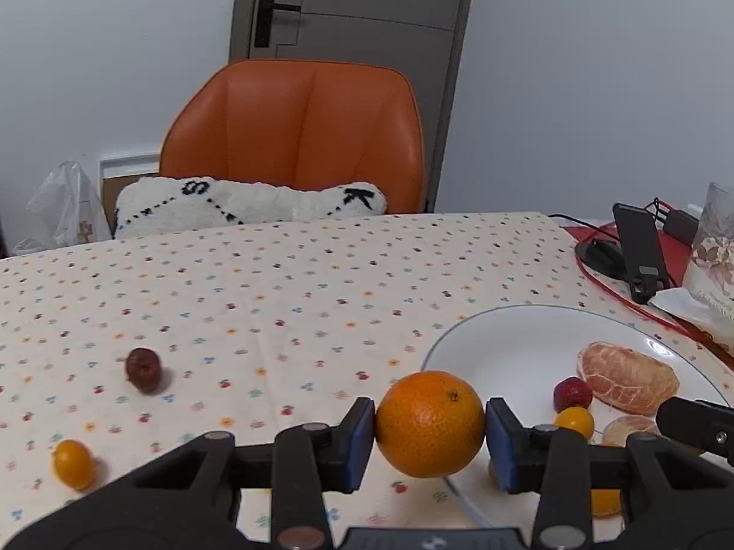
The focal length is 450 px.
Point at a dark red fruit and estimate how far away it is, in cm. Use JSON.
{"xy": [571, 392], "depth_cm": 25.2}
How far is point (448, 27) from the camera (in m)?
1.489
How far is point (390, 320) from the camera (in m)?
0.327
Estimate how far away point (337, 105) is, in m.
0.693
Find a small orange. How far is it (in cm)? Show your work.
Position in the image: (431, 414)
Opposite edges: (429, 371), (429, 477)
Size in pixels = 477 - 371 = 106 px
Real size: about 3.6 cm
Depth = focal length * real size / size in pixels = 450 * 3.6 / 106 = 15.3 cm
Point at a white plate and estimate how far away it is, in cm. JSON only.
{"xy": [514, 351], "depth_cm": 28.6}
